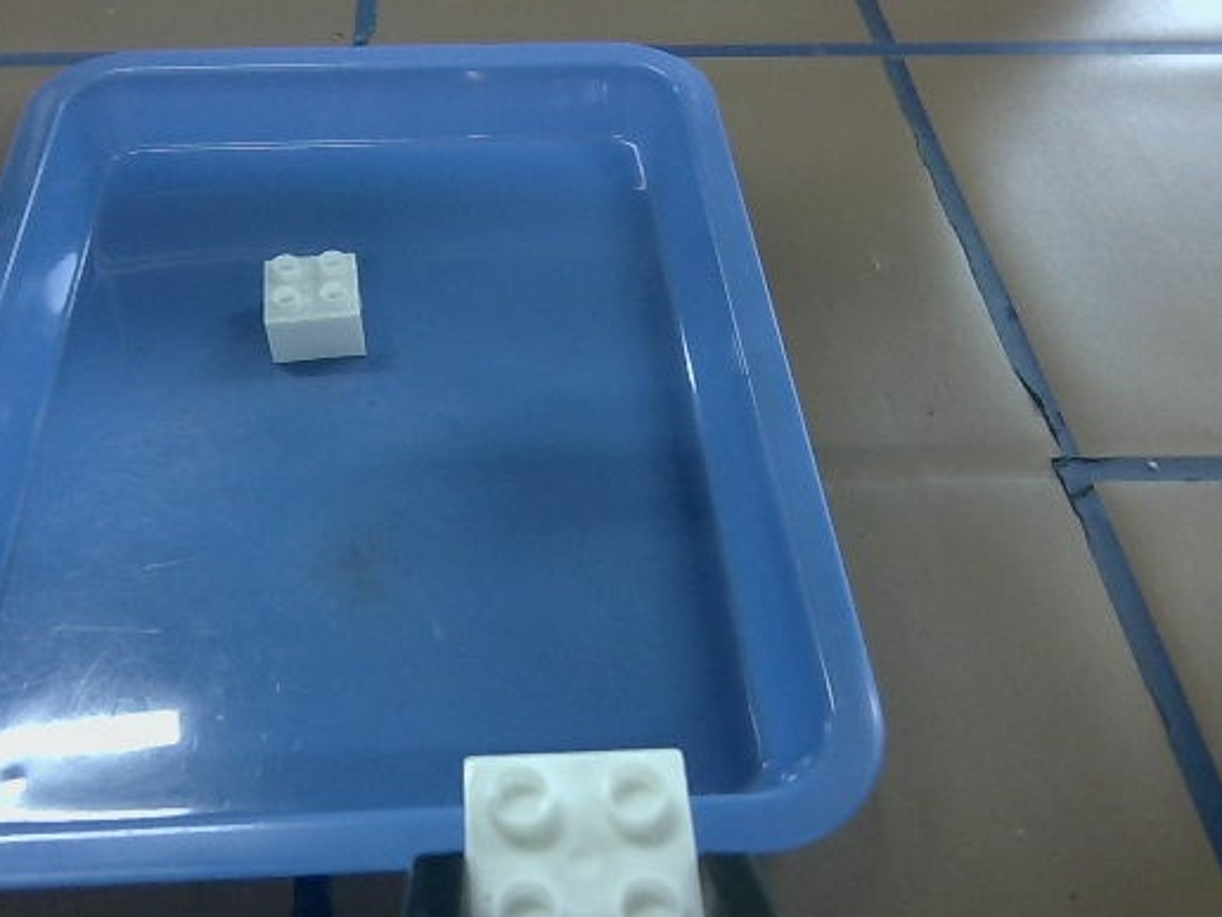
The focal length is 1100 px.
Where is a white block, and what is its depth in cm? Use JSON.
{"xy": [583, 894], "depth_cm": 14.8}
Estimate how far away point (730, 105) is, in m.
0.476
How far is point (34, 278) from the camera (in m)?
0.377
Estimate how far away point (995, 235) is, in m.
0.427
